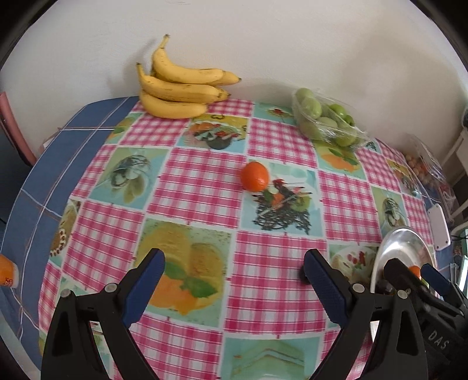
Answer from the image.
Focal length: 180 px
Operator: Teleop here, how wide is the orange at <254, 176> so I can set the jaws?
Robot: around 1.5 inches
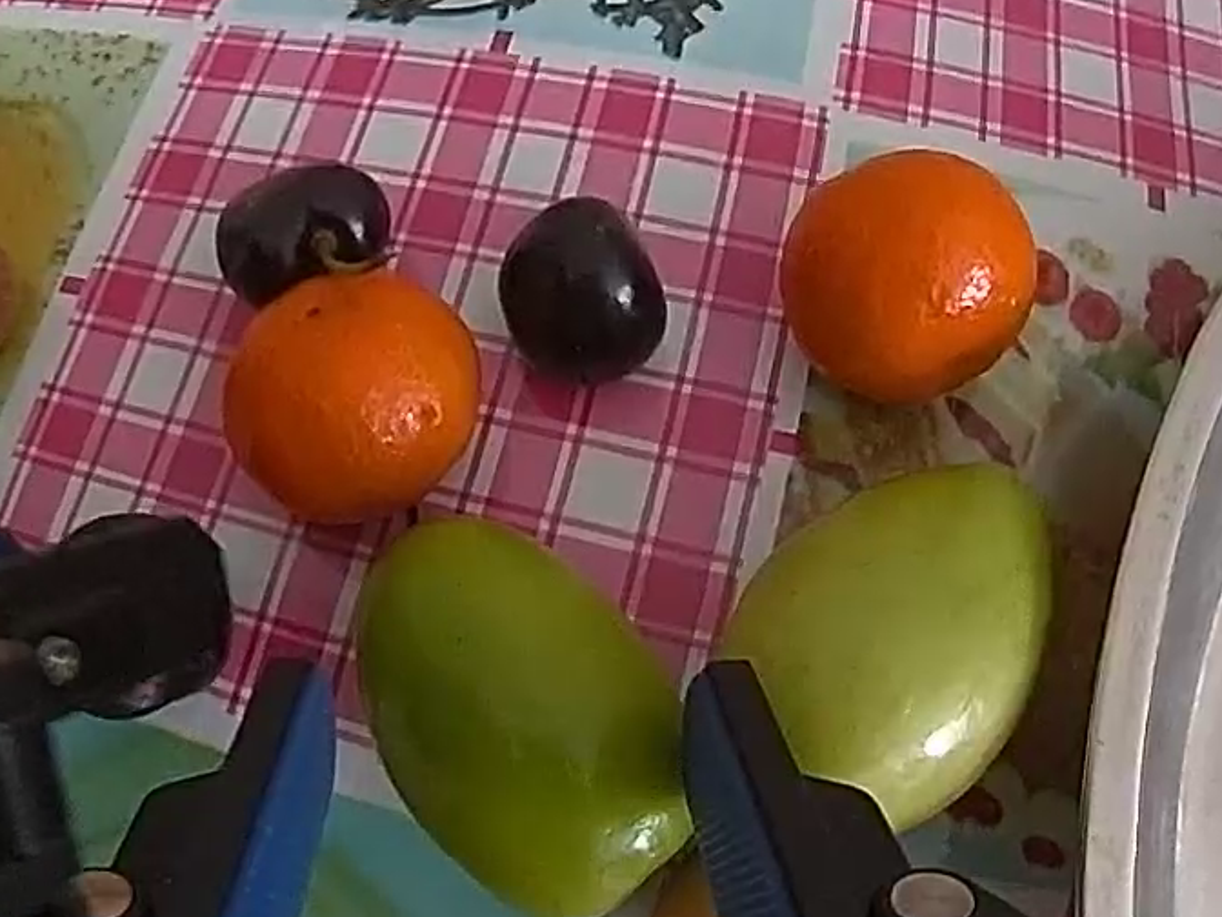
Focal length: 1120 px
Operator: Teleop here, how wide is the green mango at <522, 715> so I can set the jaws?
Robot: around 1.4 inches
